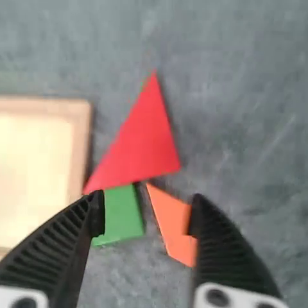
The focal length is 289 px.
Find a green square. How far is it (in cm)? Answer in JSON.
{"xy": [118, 215], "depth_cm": 18.9}
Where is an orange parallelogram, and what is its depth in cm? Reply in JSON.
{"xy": [175, 224], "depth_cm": 18.5}
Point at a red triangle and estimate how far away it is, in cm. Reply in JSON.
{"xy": [139, 144], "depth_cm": 19.6}
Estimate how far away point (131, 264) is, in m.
0.194
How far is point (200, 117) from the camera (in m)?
0.196
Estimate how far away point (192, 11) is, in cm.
21.0
